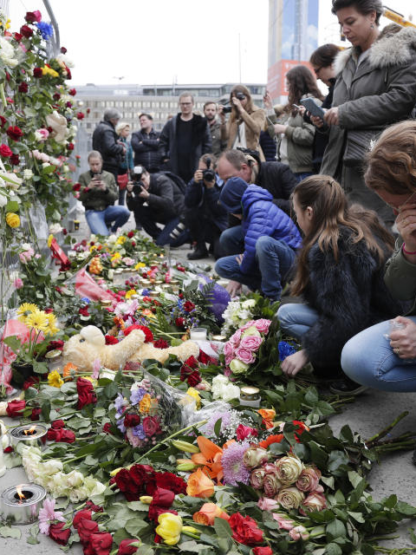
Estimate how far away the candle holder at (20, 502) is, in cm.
184.1
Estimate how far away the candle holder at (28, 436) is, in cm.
229.1
